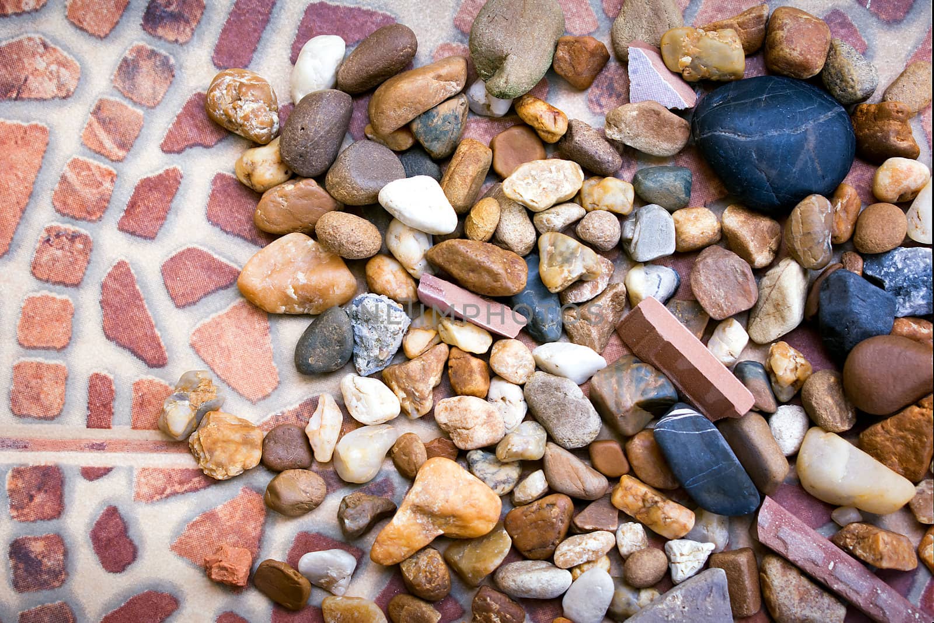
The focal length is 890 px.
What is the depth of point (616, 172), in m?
0.375
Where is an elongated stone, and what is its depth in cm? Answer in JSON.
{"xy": [705, 462], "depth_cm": 34.3}
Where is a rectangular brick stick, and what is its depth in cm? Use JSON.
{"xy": [684, 361], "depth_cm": 34.8}
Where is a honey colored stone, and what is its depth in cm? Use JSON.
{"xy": [437, 511], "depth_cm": 34.0}
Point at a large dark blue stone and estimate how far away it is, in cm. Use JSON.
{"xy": [773, 141], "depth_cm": 34.8}
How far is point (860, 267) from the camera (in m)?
0.353
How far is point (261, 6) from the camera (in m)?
0.369
